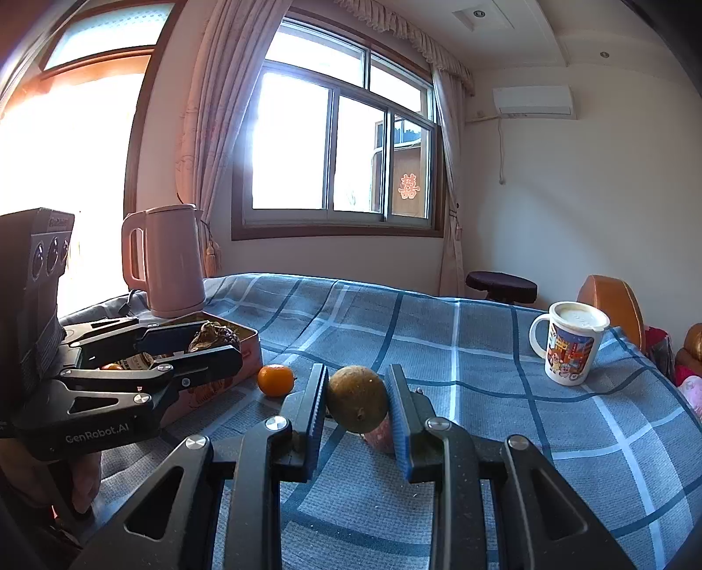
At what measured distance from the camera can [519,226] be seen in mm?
2002

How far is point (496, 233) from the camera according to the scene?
2.188 m

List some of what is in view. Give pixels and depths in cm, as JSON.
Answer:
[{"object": "brown round fruit", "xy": [358, 398], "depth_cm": 9.8}]

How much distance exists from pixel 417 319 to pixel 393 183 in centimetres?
173.2

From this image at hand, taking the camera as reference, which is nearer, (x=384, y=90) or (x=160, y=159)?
(x=160, y=159)

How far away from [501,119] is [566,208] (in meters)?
1.044

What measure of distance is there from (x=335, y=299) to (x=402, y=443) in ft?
1.368

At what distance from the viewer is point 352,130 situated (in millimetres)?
1568

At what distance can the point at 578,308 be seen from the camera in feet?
0.975

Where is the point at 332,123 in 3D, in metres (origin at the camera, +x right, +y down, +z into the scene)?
(-0.136, -1.119, 1.416)

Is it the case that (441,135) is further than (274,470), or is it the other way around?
(441,135)

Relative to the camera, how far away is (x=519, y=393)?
0.897ft

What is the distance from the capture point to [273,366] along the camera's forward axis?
272 mm

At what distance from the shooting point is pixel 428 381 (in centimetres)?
30.5

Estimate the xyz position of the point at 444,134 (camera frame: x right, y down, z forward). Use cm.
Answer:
(78.8, -146.2, 193.0)

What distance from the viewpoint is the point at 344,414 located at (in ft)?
0.322

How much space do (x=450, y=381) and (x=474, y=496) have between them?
27.0cm

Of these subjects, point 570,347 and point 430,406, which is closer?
point 430,406
